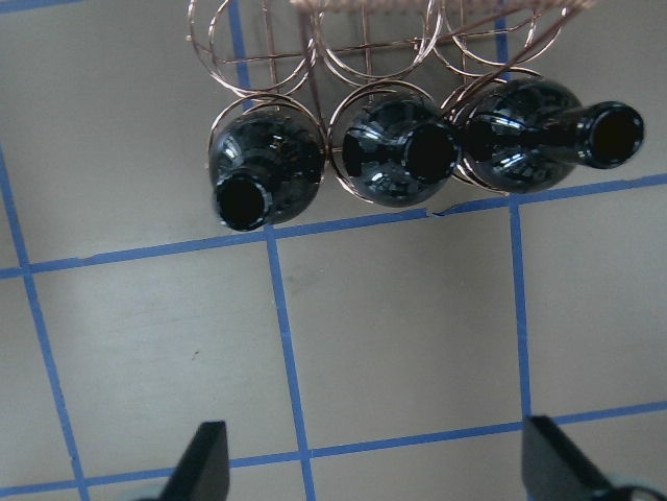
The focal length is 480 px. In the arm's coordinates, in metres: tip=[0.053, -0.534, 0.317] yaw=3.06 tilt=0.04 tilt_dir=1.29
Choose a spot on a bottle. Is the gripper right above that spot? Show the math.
Bottle: pixel (267, 156)
Where the gripper would land: (351, 268)
Offset right in the picture ~ -0.046 m
Offset up in the picture ~ 0.095 m
Picture right, in the arm's axes = (cos(yaw), sin(yaw)) = (cos(3.06), sin(3.06)) = (-0.997, 0.082)
Picture up, in the arm's axes = (-sin(yaw), cos(yaw)) = (-0.082, -0.997)
Move = offset right * picture right + offset up * picture up = -0.046 * (-0.997, 0.082) + 0.095 * (-0.082, -0.997) = (0.038, -0.098) m
Target = tip + move = (0.053, -0.534) + (0.038, -0.098) = (0.091, -0.632) m
Length of the move = sqrt(0.038**2 + (-0.098)**2) = 0.105 m
Lined up (within 0.02 m)? 0.105 >= 0.02, so no
